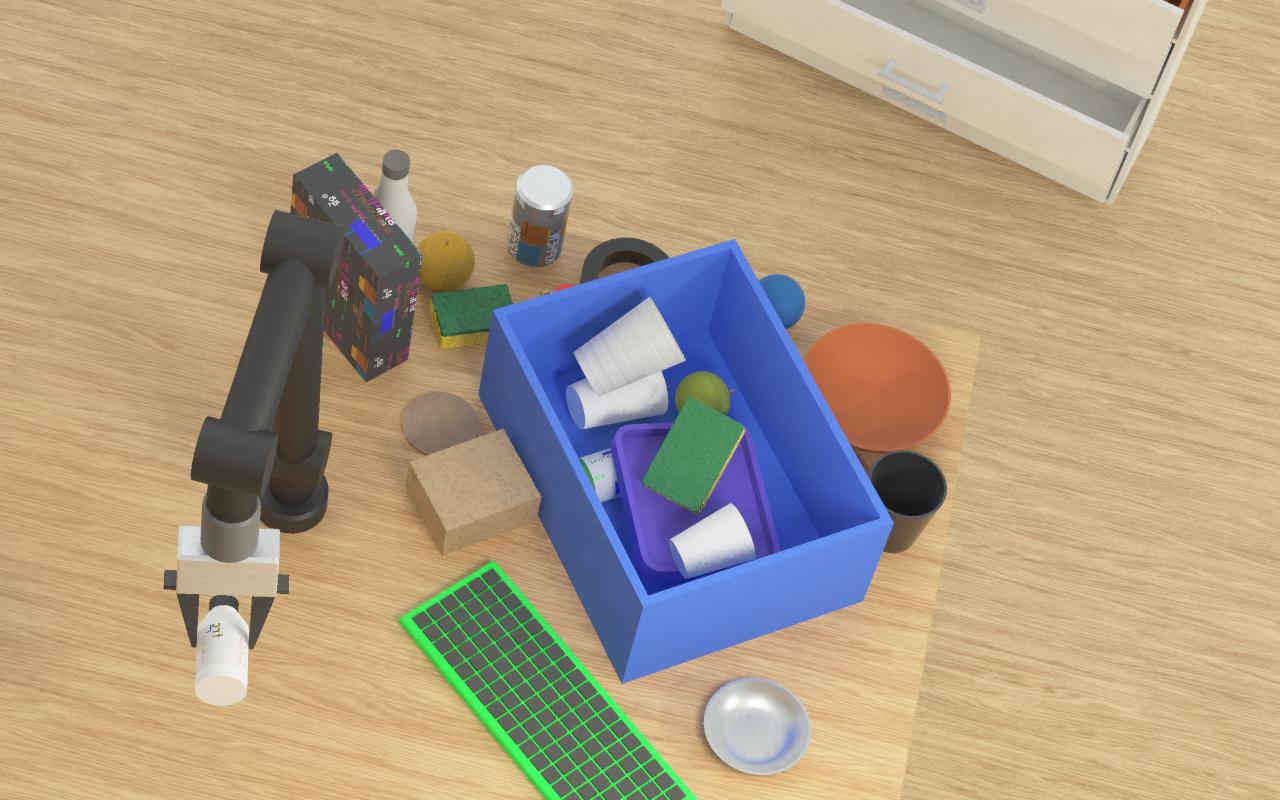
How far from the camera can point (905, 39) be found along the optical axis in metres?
4.576

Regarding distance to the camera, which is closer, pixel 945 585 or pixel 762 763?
pixel 762 763

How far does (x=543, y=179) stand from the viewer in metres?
3.662

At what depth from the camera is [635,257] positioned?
3756 millimetres

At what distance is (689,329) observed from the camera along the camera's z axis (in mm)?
3699

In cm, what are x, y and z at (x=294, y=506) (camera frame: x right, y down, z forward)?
(-37.9, 11.7, 347.7)

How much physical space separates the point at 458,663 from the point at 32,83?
5.165ft

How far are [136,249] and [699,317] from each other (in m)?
0.659

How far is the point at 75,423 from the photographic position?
353.7cm

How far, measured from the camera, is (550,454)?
135.86 inches

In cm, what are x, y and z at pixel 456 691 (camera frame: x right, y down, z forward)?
(-19.8, 31.4, 341.4)

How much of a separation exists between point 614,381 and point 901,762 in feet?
1.728

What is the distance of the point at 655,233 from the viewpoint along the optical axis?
15.183 feet

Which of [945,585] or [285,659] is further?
[945,585]

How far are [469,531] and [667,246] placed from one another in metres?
1.208

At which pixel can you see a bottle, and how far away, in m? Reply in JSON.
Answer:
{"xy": [222, 653], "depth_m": 3.158}

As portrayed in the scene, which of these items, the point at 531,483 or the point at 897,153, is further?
the point at 897,153

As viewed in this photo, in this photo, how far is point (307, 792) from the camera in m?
3.328
